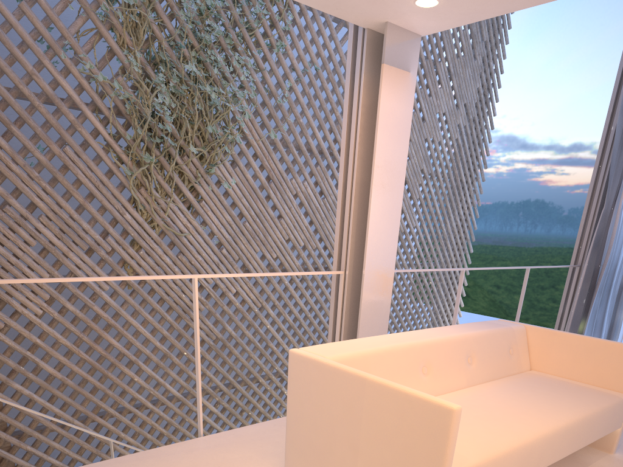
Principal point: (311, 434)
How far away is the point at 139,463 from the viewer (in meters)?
1.39

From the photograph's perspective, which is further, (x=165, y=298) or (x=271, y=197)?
(x=271, y=197)

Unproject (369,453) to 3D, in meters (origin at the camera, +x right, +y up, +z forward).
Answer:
(0.13, -0.04, 1.10)

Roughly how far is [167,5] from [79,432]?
2.19 meters

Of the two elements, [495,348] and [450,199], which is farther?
[450,199]

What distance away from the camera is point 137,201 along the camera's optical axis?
102 inches

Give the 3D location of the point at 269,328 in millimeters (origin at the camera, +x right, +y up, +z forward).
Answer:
(-295, 751, 3542)

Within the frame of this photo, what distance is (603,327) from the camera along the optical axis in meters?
2.87

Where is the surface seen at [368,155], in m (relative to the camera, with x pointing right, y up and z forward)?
(0.18, 0.90, 1.61)

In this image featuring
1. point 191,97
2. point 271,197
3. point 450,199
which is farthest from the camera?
point 450,199

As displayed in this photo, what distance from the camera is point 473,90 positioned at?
4405 millimetres

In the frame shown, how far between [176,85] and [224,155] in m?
0.41

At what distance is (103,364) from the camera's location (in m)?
4.20

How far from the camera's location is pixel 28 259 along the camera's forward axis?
2.32m

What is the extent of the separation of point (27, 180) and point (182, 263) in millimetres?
874

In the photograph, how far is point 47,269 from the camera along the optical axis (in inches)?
94.4

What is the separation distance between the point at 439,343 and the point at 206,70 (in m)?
2.28

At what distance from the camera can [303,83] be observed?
3111mm

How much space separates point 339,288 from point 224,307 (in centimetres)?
161

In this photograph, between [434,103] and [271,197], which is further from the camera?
[434,103]

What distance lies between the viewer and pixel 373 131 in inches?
62.6

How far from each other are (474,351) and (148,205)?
6.57 feet

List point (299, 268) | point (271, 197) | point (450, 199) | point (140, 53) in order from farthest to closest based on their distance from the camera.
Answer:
point (450, 199) > point (299, 268) > point (271, 197) > point (140, 53)
